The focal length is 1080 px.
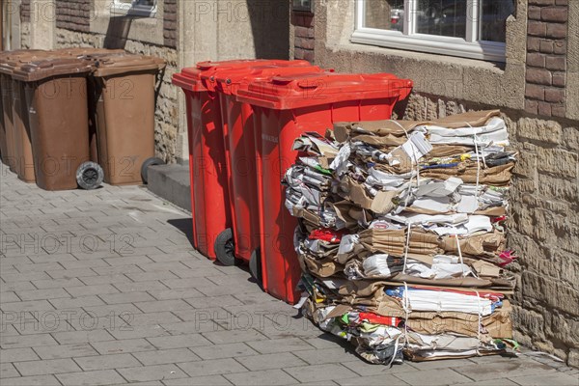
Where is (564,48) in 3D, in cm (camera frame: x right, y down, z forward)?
(146, -77, 575)

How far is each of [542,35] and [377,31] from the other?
2.29m

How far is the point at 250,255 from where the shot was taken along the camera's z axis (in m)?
7.72

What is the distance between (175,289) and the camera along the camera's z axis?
24.5 feet

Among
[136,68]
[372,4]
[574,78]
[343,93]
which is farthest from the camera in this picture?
[136,68]

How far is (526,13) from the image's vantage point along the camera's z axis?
6043mm

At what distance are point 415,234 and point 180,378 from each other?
145cm

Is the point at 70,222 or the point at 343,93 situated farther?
the point at 70,222

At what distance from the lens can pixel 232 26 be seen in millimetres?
11117

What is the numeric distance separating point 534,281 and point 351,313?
1.06 m

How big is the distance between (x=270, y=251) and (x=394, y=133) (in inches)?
64.7

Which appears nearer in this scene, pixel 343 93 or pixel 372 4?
pixel 343 93

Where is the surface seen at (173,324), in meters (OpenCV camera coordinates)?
(-0.71, 0.81, 6.64)

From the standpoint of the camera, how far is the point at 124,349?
20.1 feet

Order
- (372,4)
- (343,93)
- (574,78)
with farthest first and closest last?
(372,4) > (343,93) > (574,78)

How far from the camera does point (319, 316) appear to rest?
6340mm

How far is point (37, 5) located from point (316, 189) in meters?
11.0

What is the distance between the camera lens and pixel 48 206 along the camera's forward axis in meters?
10.4

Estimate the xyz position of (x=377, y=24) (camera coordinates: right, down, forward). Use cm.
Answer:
(67, -128, 819)

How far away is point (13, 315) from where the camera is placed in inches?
269

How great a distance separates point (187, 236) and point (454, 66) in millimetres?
3223

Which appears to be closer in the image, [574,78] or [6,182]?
[574,78]

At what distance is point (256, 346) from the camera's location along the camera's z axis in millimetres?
6191
